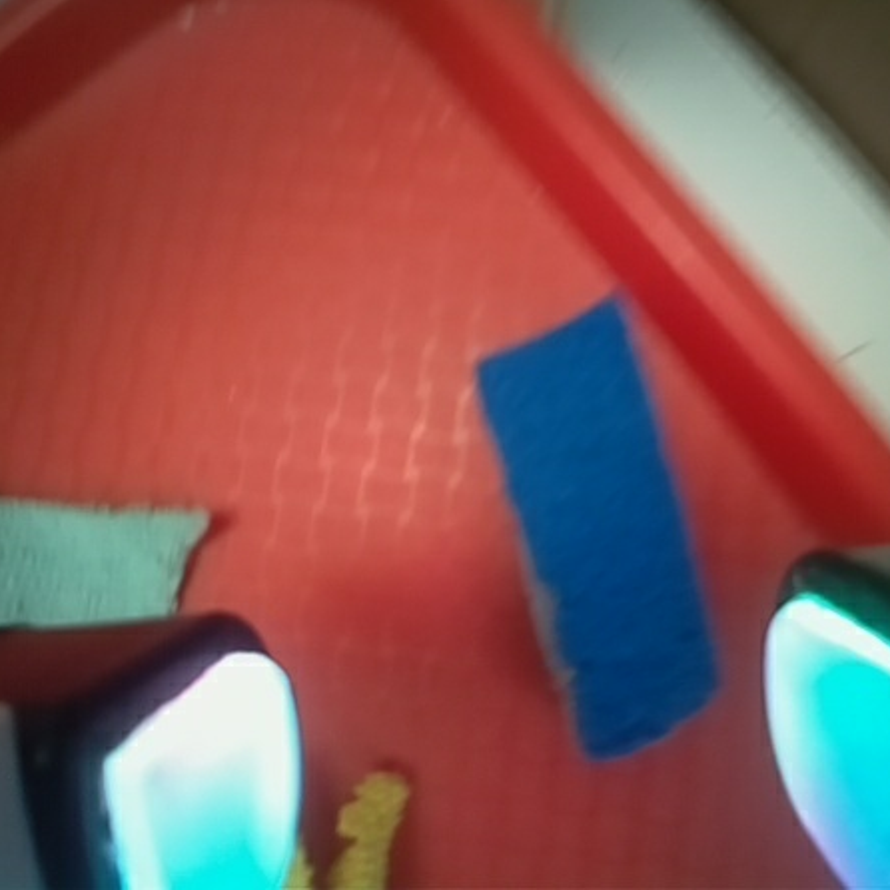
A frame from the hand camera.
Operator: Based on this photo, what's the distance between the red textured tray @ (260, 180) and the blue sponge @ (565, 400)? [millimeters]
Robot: 77 millimeters
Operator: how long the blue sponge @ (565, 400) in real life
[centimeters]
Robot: 8 centimeters
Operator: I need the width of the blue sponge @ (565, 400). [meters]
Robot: 0.03 meters
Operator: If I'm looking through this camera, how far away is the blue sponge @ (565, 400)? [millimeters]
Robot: 127 millimeters
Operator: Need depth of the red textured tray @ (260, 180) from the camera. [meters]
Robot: 0.13 meters
